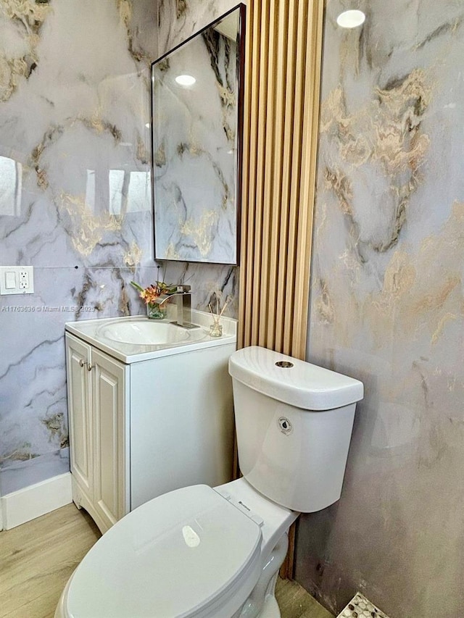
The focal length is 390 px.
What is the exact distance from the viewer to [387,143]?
1.07 metres

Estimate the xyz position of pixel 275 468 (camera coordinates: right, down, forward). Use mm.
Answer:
(130, 482, 1170)

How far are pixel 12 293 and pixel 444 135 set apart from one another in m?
1.61

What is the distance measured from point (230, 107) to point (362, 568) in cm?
169

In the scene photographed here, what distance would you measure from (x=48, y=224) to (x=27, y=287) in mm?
288

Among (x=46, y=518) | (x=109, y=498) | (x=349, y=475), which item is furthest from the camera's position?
(x=46, y=518)

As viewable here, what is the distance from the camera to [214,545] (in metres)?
0.96

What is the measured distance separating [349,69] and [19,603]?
2022 millimetres

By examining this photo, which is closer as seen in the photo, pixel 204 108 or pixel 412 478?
pixel 412 478

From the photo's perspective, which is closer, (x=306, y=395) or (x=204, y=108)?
(x=306, y=395)

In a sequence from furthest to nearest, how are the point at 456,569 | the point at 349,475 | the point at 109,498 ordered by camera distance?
the point at 109,498 > the point at 349,475 > the point at 456,569

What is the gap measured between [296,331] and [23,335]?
1156 millimetres

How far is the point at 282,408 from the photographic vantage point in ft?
3.66

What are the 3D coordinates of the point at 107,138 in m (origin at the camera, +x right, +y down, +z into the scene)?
(-0.57, -0.78, 1.78)

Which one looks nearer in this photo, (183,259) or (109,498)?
(109,498)

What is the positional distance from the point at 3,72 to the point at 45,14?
1.01 ft

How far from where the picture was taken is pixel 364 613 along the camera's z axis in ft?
3.72

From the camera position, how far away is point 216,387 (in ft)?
5.14

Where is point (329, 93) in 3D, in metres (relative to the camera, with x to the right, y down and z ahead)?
(0.30, -0.67, 1.20)

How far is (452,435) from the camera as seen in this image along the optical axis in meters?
0.99

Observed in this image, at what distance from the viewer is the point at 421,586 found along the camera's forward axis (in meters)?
1.07

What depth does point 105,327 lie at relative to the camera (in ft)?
5.68

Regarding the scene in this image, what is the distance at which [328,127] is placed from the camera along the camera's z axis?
3.98 ft
